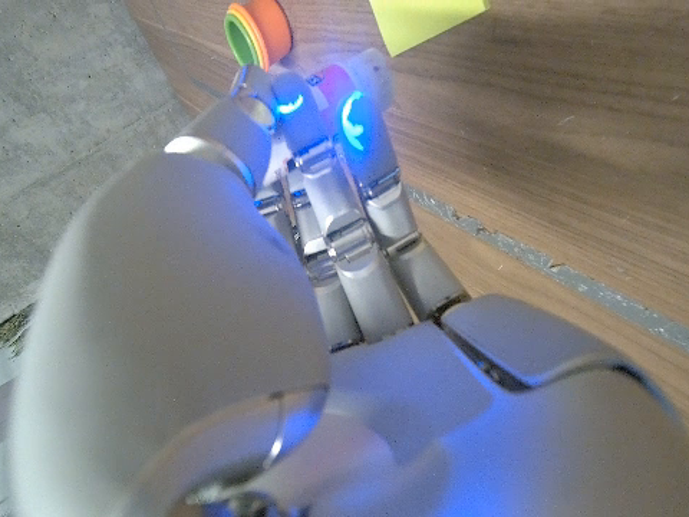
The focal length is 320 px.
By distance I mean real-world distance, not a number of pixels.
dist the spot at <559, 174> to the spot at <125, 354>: 22.7 cm
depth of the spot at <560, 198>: 20.4 cm
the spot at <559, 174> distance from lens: 19.6 cm
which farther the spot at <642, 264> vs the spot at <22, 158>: The spot at <22, 158>
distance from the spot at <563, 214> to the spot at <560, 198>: 1.1 cm
